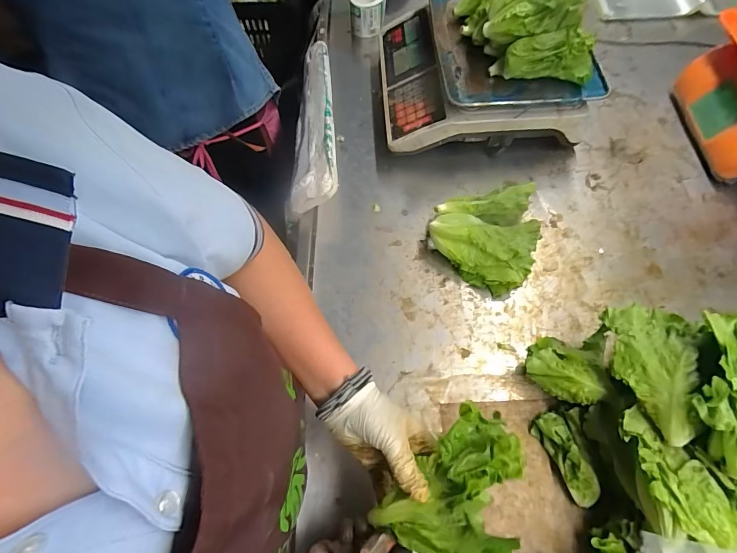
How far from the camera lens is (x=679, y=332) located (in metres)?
0.391

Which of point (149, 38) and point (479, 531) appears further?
point (149, 38)

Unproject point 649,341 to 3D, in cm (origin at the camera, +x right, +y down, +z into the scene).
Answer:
(28.6, 6.6, 39.5)

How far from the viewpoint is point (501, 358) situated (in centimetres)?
51.0

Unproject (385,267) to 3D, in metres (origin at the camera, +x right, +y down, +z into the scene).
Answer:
(0.025, -0.013, 0.581)

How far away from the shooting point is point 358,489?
0.446 metres

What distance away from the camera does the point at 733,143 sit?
0.591 m

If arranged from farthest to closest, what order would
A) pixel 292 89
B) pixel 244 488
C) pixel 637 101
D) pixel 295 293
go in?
pixel 292 89
pixel 637 101
pixel 295 293
pixel 244 488

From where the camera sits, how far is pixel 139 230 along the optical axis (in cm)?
21.0

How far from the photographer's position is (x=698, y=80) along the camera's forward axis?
25.79 inches

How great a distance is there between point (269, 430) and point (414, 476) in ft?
0.521

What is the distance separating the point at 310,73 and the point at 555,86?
41.0cm

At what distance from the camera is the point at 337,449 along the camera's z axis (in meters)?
0.468

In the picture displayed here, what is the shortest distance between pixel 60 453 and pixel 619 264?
0.640 m

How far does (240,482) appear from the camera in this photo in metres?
0.207

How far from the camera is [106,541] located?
0.180 m

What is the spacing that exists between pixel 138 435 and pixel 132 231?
0.341 ft

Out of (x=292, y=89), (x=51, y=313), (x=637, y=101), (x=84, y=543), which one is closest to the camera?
(x=51, y=313)

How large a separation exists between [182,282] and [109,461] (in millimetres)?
94

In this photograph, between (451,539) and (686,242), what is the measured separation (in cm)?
55.1

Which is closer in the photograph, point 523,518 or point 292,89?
point 523,518

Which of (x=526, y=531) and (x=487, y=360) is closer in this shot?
(x=526, y=531)

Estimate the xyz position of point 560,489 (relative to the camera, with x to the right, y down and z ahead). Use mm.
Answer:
(219, 242, 442)
